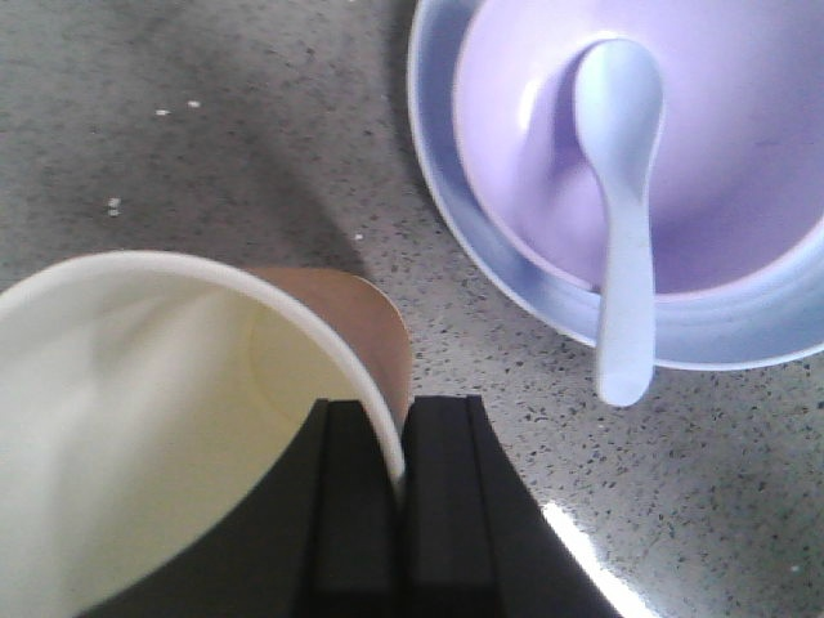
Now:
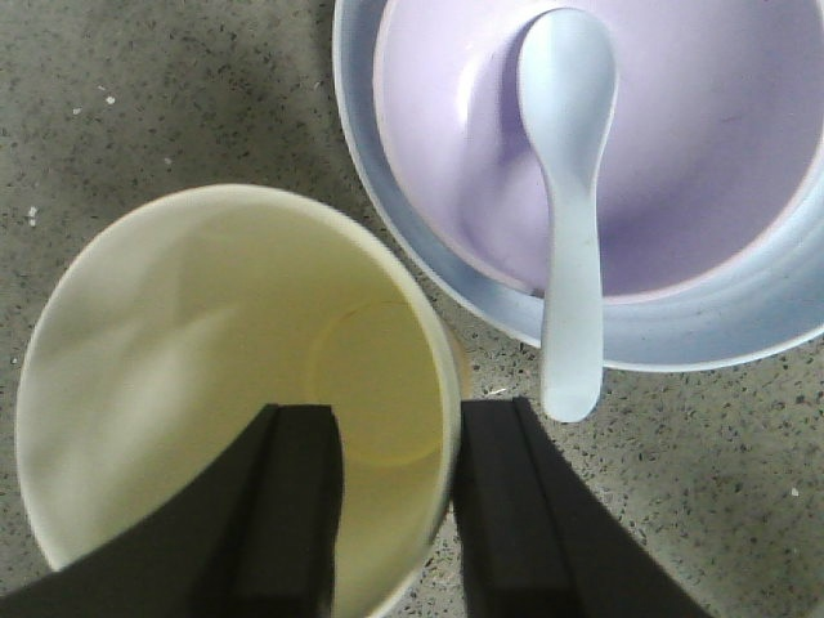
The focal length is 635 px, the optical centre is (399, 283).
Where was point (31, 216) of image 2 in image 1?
[114, 205]
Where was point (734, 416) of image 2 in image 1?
[760, 418]
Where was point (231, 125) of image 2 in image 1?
[304, 130]
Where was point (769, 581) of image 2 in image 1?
[788, 575]
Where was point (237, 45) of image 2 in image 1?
[314, 60]
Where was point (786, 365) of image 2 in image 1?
[808, 372]
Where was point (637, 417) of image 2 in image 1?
[669, 416]
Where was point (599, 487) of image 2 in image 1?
[631, 480]
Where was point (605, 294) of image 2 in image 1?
[657, 292]
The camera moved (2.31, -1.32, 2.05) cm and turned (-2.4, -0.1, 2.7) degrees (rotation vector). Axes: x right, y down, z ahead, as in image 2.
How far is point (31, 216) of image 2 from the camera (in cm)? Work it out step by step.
Same point in image 1: (114, 205)
Lens distortion: small
Without the rotation = (114, 205) rotated by (2.4, 0.1, -2.7) degrees = (110, 192)
Parallax in x = 110 - 31 = 79 px
Pixels from centre = 110 - 399 = -289 px
Depth = (focal length × move right - pixels from centre × move ahead) / parallax = (635 × 2.31 - (-289) × 2.05) / 79 = (1466.85 - (-592.45)) / 79 = 2059.3 / 79 = 26.1 cm
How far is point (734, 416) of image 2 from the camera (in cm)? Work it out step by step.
Same point in image 1: (760, 418)
Lens distortion: small
Without the rotation = (760, 418) rotated by (2.4, 0.1, -2.7) degrees = (764, 374)
Parallax in y = 374 - 416 = -42 px
Pixels from centre = 374 - 283 = 91 px
Depth = (focal length × move down - pixels from centre × move ahead) / parallax = (635 × (-1.32) - 91 × 2.05) / (-42) = (-838.2 - 186.55) / (-42) = -1024.75 / (-42) = 24.4 cm
